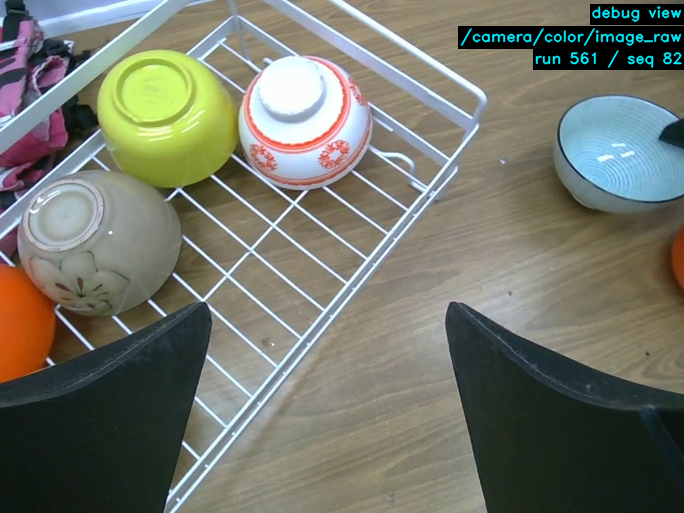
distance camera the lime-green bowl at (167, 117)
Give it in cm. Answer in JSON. {"answer_cm": 30.3}
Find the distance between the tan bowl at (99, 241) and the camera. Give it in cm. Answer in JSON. {"answer_cm": 27.1}
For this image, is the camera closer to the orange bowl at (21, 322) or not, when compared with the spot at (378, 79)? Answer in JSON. {"answer": true}
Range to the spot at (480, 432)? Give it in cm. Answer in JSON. {"answer_cm": 11.5}
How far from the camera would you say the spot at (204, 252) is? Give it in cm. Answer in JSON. {"answer_cm": 37.6}
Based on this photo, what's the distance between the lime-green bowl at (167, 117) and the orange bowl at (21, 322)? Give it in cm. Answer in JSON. {"answer_cm": 17.5}
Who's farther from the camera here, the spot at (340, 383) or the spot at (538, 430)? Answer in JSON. {"answer": "spot at (340, 383)"}
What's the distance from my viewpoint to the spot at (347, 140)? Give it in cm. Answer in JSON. {"answer_cm": 32.0}
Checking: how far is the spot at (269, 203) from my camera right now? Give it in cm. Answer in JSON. {"answer_cm": 39.1}
